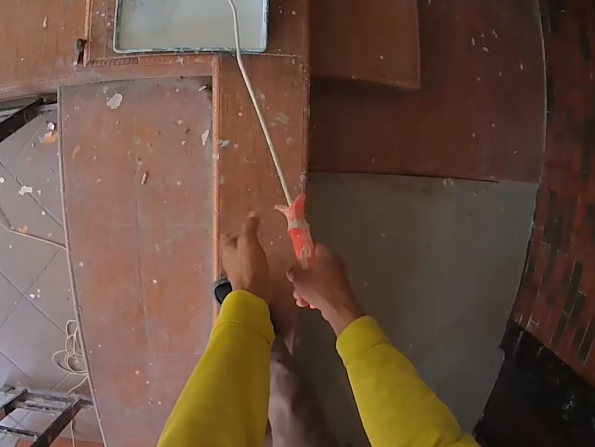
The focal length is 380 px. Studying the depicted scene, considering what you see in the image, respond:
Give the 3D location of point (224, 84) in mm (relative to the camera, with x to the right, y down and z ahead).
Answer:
(-166, -337, 849)

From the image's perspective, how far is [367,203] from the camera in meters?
1.39

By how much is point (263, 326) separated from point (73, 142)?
95.7 cm

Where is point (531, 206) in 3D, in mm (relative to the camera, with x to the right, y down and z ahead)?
(1152, -92, 1570)

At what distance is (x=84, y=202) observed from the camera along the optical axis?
1060 millimetres

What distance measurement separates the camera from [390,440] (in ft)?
1.19

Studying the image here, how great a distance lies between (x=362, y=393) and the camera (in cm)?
41.6

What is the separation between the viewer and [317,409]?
0.61 metres

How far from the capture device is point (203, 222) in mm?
1178

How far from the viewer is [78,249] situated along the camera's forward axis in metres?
1.09

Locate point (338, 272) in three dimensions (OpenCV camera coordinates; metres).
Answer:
(0.057, 0.065, 0.504)

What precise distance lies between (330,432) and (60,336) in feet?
4.47

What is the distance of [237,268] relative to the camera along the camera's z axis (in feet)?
1.50

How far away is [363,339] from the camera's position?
1.428 feet
